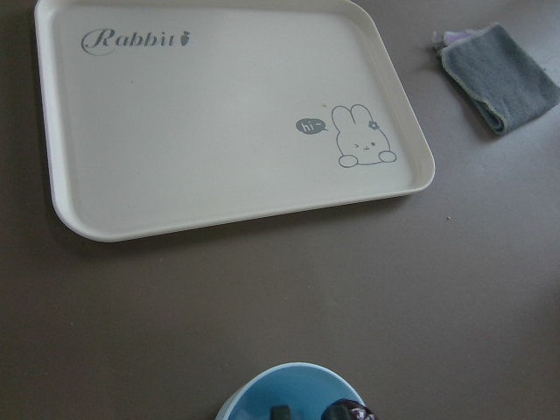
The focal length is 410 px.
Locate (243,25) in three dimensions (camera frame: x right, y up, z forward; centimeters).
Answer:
(-3.4, 17.4, 37.9)

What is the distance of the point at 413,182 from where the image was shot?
0.366m

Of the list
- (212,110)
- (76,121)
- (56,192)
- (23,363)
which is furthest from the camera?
(212,110)

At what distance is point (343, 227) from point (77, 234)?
19.4 centimetres

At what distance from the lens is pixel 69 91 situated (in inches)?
11.91

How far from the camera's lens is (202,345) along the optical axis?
263mm

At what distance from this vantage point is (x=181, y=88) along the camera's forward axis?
333 mm

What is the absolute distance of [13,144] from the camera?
27.6cm

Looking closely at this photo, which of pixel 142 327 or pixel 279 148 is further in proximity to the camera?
pixel 279 148

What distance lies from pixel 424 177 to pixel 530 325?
15.3cm

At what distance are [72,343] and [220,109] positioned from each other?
0.203m

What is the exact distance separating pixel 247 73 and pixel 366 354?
0.251m

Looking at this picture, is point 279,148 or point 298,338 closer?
point 298,338

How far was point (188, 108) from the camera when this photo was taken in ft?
1.075

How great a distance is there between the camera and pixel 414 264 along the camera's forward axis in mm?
334

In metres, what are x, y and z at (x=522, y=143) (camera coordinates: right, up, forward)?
(0.259, 0.073, 0.434)

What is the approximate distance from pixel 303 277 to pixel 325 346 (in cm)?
5.1

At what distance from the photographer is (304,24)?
40.4 centimetres

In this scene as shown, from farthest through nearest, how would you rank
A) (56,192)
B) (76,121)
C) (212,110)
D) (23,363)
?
1. (212,110)
2. (76,121)
3. (56,192)
4. (23,363)

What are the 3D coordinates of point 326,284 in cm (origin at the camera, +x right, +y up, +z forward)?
(3.5, -5.4, 30.5)

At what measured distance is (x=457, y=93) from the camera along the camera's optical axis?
43.4cm

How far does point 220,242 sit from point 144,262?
53 millimetres

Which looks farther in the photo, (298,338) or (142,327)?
(298,338)
